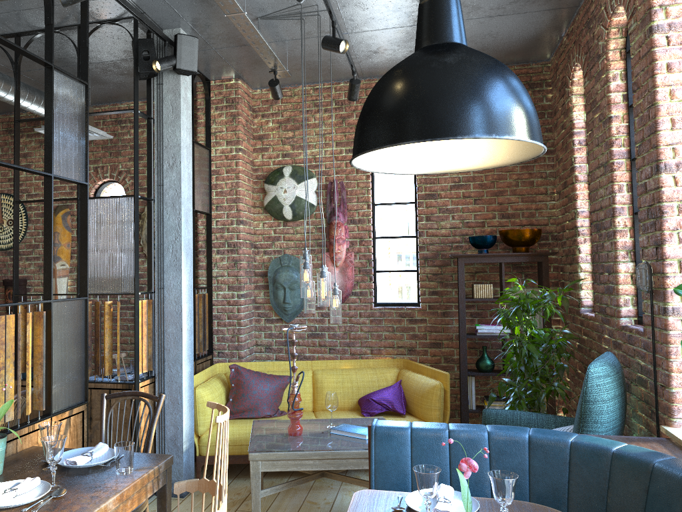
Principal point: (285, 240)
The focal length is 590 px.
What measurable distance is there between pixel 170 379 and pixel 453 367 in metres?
2.48

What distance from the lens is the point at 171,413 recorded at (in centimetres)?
411

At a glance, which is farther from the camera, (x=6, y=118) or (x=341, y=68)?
(x=6, y=118)

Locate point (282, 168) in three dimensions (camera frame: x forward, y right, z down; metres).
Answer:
(5.46, -0.03, -0.67)

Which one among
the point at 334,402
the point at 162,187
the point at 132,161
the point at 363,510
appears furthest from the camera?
the point at 132,161

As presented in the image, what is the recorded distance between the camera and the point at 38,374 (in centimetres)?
299

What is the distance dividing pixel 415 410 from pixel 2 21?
4.17 meters

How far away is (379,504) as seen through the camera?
2.24m

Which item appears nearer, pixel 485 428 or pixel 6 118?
pixel 485 428

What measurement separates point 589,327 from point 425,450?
1.99 metres

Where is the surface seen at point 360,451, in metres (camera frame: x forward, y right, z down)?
(3.44, 0.45, 1.24)

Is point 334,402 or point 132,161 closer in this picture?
point 334,402

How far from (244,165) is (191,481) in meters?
3.29

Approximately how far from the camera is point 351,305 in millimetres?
5356

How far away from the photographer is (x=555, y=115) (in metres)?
4.92

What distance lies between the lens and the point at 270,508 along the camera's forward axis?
387cm

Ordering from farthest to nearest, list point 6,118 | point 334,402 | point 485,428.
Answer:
point 6,118, point 334,402, point 485,428

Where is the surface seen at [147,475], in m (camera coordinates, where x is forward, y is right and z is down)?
(2.45, -0.57, 0.98)

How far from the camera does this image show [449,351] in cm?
513

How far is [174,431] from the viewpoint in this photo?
13.5 ft

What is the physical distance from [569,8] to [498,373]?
277 centimetres

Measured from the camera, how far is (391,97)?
1.50 m

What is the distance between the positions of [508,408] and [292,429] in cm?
140
